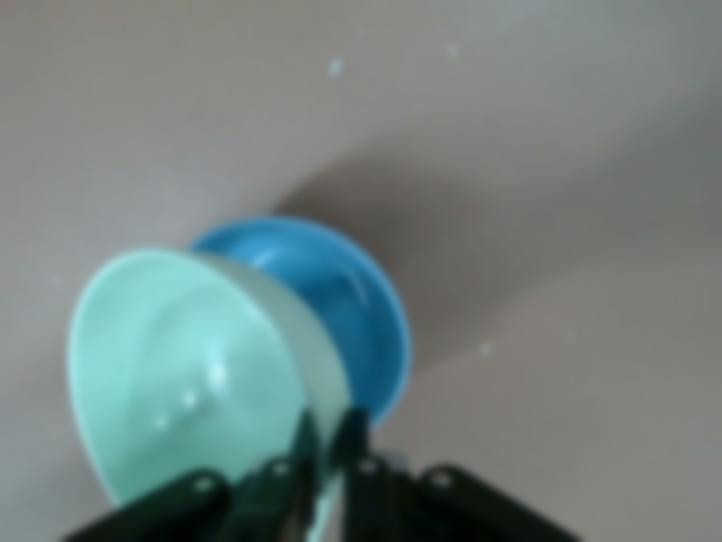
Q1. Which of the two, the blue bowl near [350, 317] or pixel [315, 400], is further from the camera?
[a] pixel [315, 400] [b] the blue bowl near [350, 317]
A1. b

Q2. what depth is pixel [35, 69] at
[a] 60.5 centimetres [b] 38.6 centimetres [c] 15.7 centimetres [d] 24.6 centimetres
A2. d

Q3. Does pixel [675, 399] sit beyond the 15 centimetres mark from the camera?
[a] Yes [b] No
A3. a

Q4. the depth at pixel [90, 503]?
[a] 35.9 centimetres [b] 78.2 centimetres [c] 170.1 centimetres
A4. a

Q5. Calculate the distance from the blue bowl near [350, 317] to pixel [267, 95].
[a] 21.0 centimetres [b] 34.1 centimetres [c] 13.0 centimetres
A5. c

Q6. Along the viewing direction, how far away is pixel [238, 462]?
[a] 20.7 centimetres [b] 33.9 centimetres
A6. a

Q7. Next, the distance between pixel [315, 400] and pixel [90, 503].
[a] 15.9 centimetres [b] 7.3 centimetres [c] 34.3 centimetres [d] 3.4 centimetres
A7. c

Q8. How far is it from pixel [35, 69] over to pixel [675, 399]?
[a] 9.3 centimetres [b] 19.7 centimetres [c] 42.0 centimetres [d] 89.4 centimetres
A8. c

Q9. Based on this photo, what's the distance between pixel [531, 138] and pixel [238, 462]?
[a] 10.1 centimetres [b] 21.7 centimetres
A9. b

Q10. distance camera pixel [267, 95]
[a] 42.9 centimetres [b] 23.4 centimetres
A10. b

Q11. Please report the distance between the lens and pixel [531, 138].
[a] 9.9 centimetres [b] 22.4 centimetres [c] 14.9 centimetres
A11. b

